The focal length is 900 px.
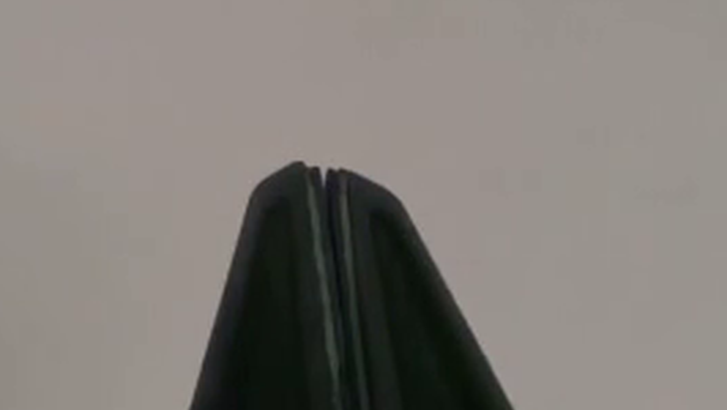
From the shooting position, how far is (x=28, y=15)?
16.73 inches

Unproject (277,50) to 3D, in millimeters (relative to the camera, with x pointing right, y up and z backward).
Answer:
(-43, 75, -436)

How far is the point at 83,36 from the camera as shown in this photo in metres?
0.421

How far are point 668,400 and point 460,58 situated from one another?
190mm

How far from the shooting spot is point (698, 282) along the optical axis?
0.382 m

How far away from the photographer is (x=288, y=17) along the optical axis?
0.453m

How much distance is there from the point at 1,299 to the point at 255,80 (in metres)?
0.159

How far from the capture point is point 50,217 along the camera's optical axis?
35.0 centimetres

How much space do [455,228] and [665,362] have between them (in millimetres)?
95

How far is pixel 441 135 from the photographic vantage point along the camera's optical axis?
0.414 metres

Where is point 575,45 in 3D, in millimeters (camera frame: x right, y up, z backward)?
(105, 81, -470)

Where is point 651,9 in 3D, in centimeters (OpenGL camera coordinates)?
(15.0, 10.4, -49.8)

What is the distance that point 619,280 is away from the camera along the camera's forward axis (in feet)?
1.234

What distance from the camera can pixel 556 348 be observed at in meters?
0.351

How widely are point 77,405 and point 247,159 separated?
13.2 centimetres

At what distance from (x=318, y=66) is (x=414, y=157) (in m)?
0.070

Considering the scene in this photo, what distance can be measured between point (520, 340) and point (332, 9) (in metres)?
0.204

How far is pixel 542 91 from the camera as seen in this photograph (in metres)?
0.444
